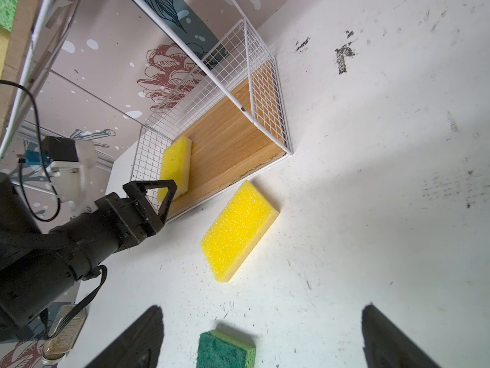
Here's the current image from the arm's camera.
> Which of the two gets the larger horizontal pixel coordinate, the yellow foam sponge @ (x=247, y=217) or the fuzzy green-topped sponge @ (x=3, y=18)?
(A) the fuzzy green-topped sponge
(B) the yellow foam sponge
B
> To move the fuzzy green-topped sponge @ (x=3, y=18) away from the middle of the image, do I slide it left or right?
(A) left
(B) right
A
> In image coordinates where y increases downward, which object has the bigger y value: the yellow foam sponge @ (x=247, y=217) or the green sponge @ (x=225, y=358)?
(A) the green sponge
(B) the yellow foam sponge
A
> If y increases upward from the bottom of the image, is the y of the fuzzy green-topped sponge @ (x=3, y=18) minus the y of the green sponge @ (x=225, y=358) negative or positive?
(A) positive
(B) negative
A
